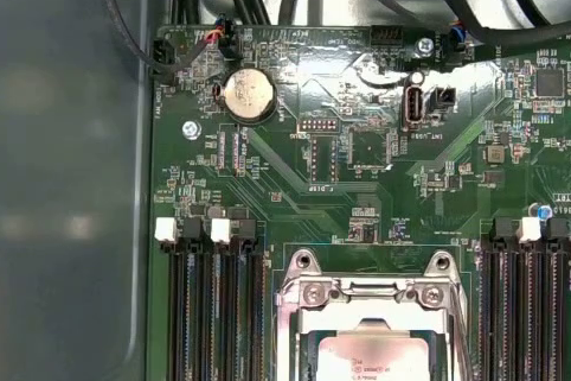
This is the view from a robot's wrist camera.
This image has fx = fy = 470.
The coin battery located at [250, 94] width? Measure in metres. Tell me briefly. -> 0.020 m or so.
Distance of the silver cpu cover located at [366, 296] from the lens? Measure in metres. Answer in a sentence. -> I'd say 0.183 m.
